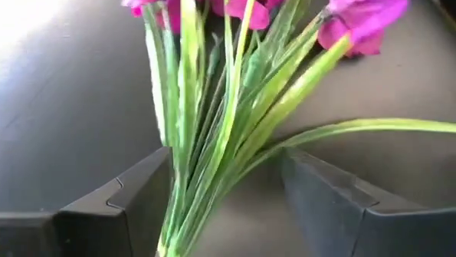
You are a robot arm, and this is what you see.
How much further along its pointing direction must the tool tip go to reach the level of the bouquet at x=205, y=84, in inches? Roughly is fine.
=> 1 in.
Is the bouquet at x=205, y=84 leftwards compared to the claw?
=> Yes.
